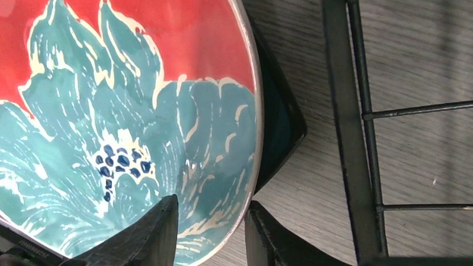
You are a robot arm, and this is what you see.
> Is the plate located at (84,103) to the gripper's left or to its right?
left
> Advance the TCP 4 in along its approach direction: would it remain short of the plate located at (84,103)? (Y/N)
N
